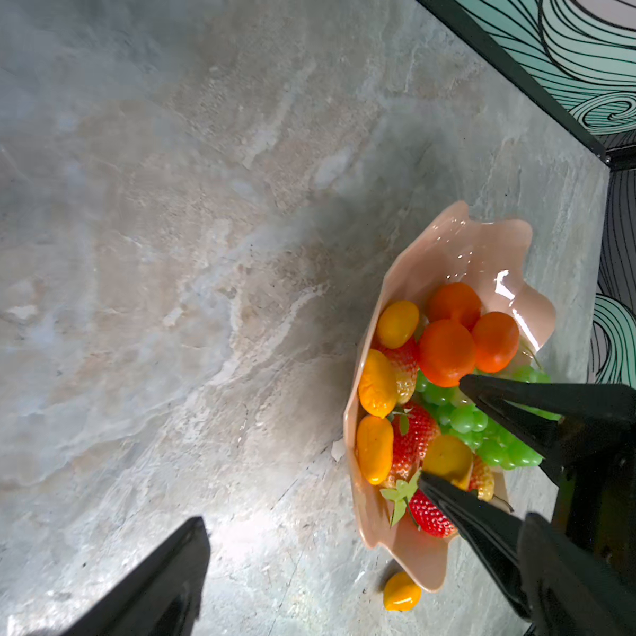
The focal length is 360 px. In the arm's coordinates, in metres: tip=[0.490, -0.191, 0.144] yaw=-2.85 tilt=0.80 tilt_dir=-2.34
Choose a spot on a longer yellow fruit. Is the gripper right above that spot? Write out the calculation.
Longer yellow fruit: pixel (374, 433)
Spot straight below the gripper: (203, 404)
Gap right in the picture ≈ 0.082 m
Gap up in the picture ≈ -0.023 m
Picture right, in the arm's axes = (cos(yaw), sin(yaw)) = (cos(-2.85), sin(-2.85)) = (-0.958, -0.287)
Picture up, in the arm's axes = (-sin(yaw), cos(yaw)) = (0.287, -0.958)
Move = gap right × picture right + gap up × picture up = 0.082 × (-0.958, -0.287) + (-0.023) × (0.287, -0.958) = (-0.085, -0.002) m
New position = tip + move = (0.490, -0.191) + (-0.085, -0.002) = (0.405, -0.193) m
Distance to move = √((-0.085)² + (-0.002)²) = 0.085 m
Lined up (within 0.02 m)? 0.085 ≥ 0.02, so no
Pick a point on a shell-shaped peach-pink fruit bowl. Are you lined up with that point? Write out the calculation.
Shell-shaped peach-pink fruit bowl: pixel (463, 250)
Spot straight below the gripper: (203, 404)
Gap right in the picture ≈ 0.179 m
Gap up in the picture ≈ 0.084 m
Picture right, in the arm's axes = (cos(yaw), sin(yaw)) = (cos(-2.85), sin(-2.85)) = (-0.958, -0.287)
Picture up, in the arm's axes = (-sin(yaw), cos(yaw)) = (0.287, -0.958)
Move = gap right × picture right + gap up × picture up = 0.179 × (-0.958, -0.287) + 0.084 × (0.287, -0.958) = (-0.147, -0.132) m
New position = tip + move = (0.490, -0.191) + (-0.147, -0.132) = (0.343, -0.323) m
Distance to move = √((-0.147)² + (-0.132)²) = 0.198 m
Lined up (within 0.02 m)? 0.198 ≥ 0.02, so no
